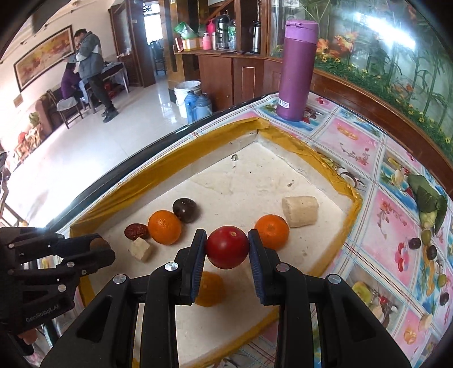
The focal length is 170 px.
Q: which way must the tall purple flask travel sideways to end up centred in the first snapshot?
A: Left.
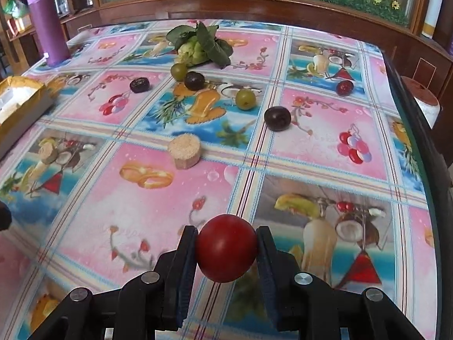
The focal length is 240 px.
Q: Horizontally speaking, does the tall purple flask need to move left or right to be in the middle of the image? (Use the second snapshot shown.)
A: Right.
